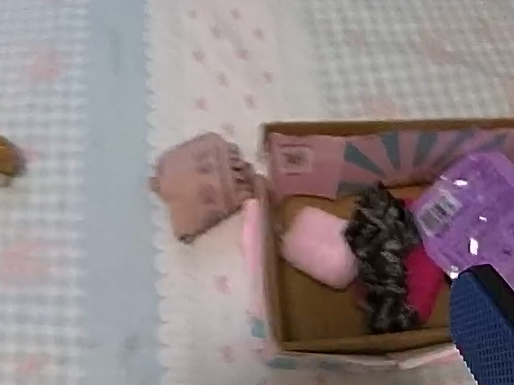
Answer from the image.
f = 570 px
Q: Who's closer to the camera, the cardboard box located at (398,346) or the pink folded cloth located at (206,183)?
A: The cardboard box
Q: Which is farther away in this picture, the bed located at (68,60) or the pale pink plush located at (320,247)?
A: The bed
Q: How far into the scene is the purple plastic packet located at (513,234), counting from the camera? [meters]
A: 0.397 meters
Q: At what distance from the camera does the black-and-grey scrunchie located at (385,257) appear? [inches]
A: 15.3 inches
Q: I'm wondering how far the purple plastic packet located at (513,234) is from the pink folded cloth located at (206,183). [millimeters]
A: 257 millimeters
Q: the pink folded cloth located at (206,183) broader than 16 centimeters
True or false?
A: False
